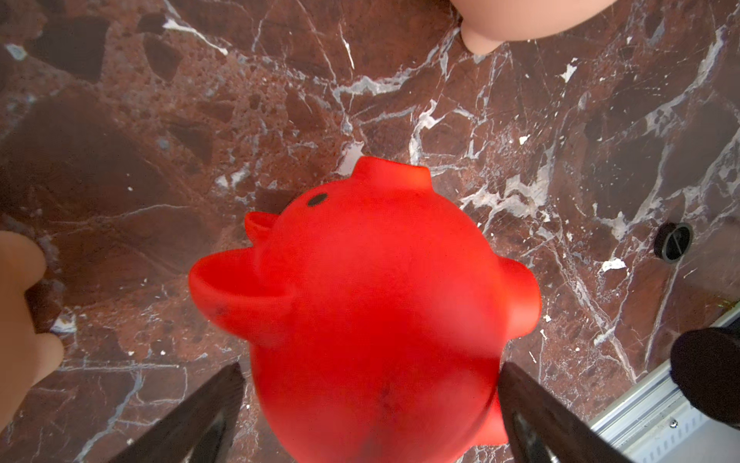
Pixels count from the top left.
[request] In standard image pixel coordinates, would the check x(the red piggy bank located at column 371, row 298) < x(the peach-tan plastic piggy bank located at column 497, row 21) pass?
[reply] yes
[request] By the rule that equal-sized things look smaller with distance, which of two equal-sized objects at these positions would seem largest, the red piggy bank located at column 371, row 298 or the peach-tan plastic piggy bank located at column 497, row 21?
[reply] the red piggy bank
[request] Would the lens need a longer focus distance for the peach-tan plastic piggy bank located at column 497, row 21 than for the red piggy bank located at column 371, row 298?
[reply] yes
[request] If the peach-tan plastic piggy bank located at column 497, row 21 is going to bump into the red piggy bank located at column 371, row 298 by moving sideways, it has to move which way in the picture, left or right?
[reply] left
